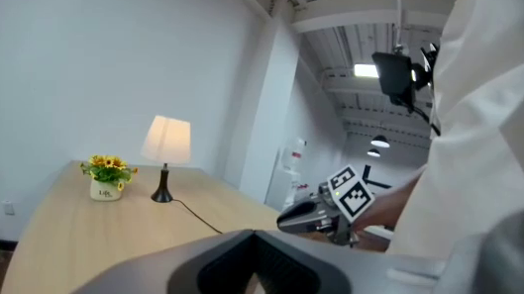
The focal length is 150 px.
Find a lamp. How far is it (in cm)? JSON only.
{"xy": [166, 141], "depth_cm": 50.4}
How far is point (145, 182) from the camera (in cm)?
70.5
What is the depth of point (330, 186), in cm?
27.2
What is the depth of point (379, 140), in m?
3.21
